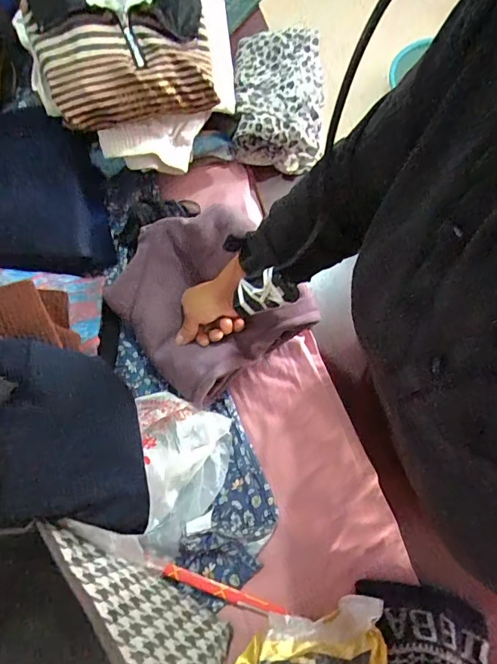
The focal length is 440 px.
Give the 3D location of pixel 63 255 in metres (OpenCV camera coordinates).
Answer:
(-0.273, -0.112, 0.654)

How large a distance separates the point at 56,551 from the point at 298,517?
0.912 feet

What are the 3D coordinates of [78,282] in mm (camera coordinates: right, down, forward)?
(-235, -69, 616)

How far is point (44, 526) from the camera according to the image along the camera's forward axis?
41.5 centimetres

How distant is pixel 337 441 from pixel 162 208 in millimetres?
408

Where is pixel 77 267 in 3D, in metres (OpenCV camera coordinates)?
(-0.254, -0.096, 0.660)

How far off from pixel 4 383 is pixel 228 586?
1.137 ft

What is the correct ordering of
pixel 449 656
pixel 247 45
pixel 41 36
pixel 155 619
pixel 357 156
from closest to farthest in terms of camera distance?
pixel 357 156 < pixel 155 619 < pixel 449 656 < pixel 41 36 < pixel 247 45

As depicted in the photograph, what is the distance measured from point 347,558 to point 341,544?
17 mm

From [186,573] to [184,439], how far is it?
158 mm

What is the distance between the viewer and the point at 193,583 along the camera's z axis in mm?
533

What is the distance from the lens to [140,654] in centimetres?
38.0

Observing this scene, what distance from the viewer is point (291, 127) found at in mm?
696

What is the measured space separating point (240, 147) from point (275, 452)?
0.473m

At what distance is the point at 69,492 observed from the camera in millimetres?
424

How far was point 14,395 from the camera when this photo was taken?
0.455 metres

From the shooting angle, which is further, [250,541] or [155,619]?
[250,541]

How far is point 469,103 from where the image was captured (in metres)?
0.257

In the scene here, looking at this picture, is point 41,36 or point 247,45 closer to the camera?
point 41,36

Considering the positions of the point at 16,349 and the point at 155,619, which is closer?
the point at 155,619

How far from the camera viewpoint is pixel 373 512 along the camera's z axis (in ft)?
1.864

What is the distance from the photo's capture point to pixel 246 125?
675mm

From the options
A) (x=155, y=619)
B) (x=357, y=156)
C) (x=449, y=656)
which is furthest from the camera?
(x=449, y=656)
